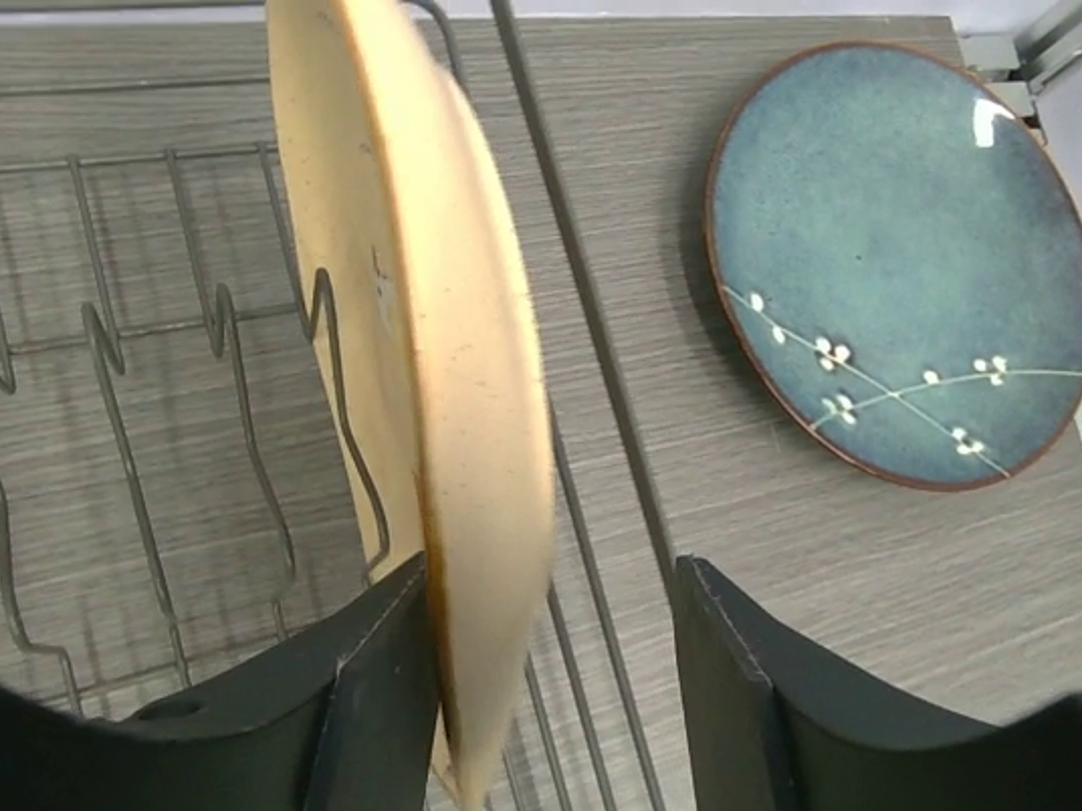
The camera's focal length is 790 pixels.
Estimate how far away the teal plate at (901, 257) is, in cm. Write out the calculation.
Real size ≈ 21.1 cm
Opposite edges: (783, 64), (1025, 467)
Apparent size = √((1025 − 783)² + (467 − 64)²) = 470 px
Distance = focal length × real size ÷ apparent size = 790 × 21.1 ÷ 470 = 35.5 cm
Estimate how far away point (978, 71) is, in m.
0.45
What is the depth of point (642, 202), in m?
0.34
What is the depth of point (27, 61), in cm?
27.8
